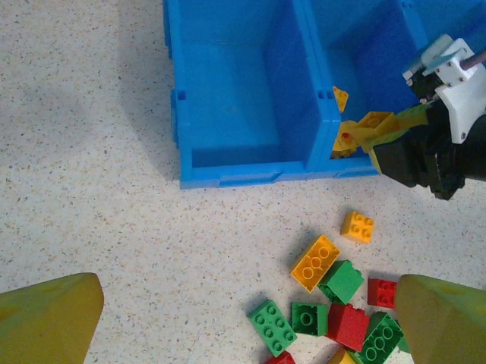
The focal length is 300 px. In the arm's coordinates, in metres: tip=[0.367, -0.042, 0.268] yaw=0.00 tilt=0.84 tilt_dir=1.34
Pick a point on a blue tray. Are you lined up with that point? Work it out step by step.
Blue tray: pixel (250, 176)
Spot straight below the gripper: (191, 287)
Offset right in the picture ≈ 0.055 m
Offset up in the picture ≈ 0.119 m
Picture right, in the arm's axes = (cos(yaw), sin(yaw)) = (cos(0.00), sin(0.00)) = (1.000, 0.000)
Picture up, in the arm's axes = (-sin(yaw), cos(yaw)) = (0.000, 1.000)
Move = offset right × picture right + offset up × picture up = 0.055 × (1.000, 0.000) + 0.119 × (0.000, 1.000) = (0.055, 0.119) m
Goal = tip + move = (0.367, -0.042) + (0.055, 0.119) = (0.422, 0.077) m
Distance to move = √(0.055² + 0.119²) = 0.131 m
Lined up (within 0.02 m)? 0.131 ≥ 0.02, so no
